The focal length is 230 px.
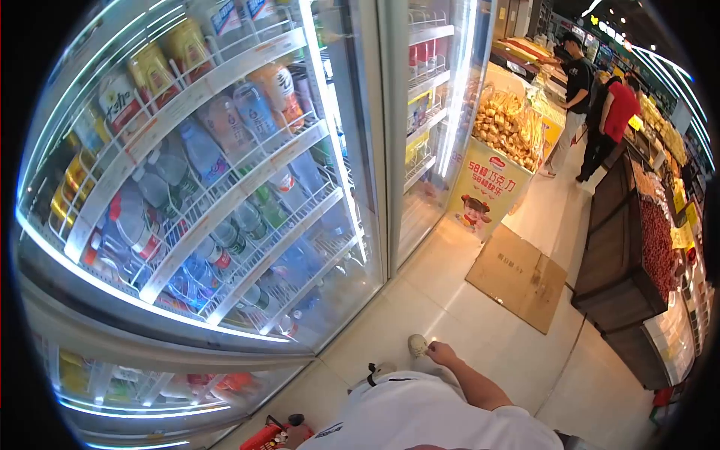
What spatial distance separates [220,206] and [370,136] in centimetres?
34.6

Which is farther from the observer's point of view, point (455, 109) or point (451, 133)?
point (451, 133)

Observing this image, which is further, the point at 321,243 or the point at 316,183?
the point at 321,243

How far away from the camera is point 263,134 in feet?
1.447

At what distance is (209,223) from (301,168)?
0.315 meters

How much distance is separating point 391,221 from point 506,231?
4.116 feet

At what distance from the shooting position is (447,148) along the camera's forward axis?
3.841 feet

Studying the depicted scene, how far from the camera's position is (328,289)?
115.8 centimetres

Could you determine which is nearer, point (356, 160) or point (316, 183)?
point (356, 160)

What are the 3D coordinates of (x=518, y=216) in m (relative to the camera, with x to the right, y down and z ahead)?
(1.481, -0.121, 1.933)

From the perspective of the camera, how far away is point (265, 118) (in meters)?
0.417

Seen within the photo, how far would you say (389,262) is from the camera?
1.125 metres

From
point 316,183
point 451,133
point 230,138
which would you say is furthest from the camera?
point 451,133

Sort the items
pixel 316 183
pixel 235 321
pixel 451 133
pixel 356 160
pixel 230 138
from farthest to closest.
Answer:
pixel 451 133 > pixel 235 321 > pixel 316 183 > pixel 356 160 > pixel 230 138

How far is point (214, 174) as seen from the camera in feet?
1.386

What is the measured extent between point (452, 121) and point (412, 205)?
61.0 centimetres

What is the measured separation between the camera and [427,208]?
61.81 inches

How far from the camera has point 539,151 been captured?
899mm

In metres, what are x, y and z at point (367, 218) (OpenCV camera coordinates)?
(-0.004, -0.035, 0.794)

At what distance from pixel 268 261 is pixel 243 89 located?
486 millimetres

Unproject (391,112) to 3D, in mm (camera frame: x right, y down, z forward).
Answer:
(46, -240, 430)

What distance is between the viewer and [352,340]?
1453mm

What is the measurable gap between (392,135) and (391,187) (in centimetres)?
18.5
